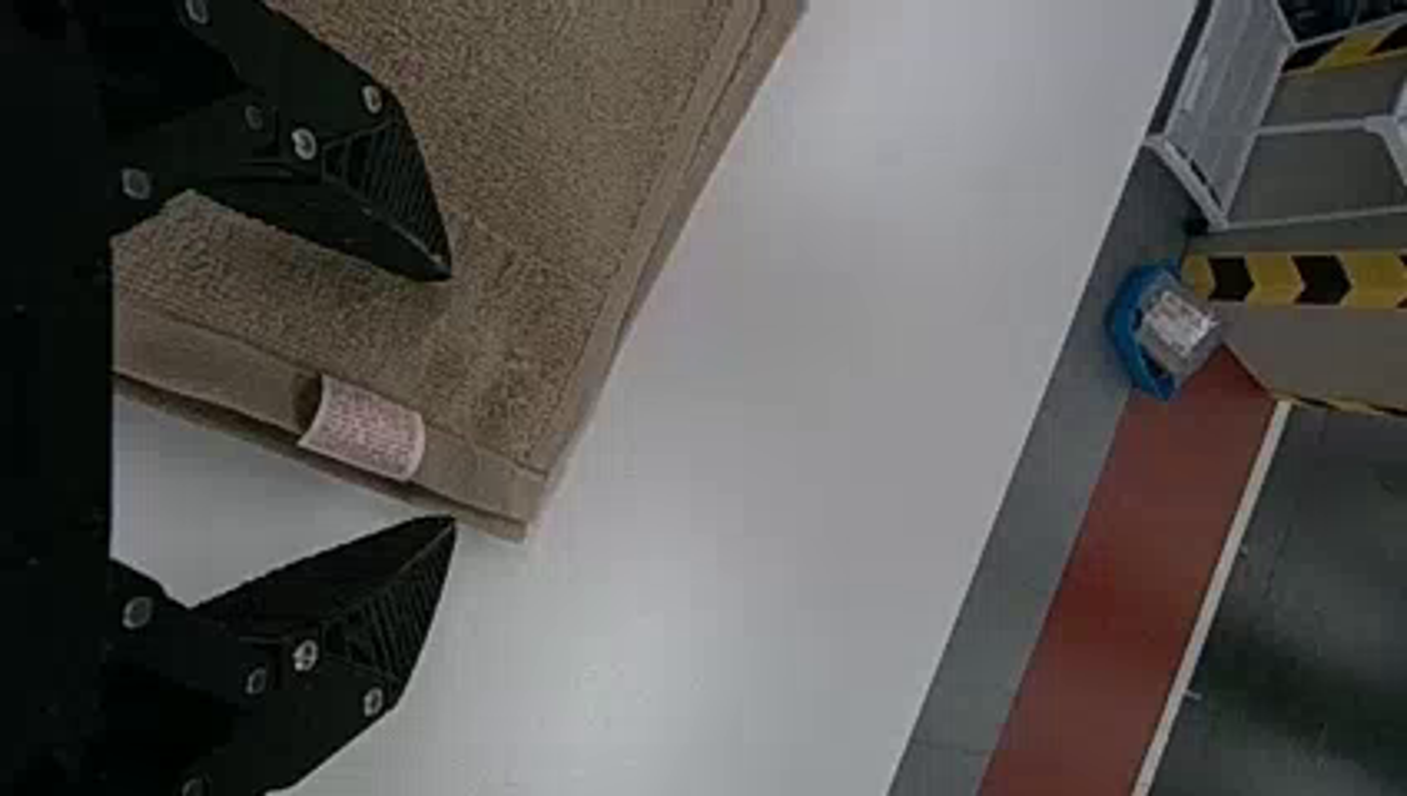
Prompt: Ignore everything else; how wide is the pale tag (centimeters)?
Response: roughly 1.9 cm

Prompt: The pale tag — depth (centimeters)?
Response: roughly 17.4 cm

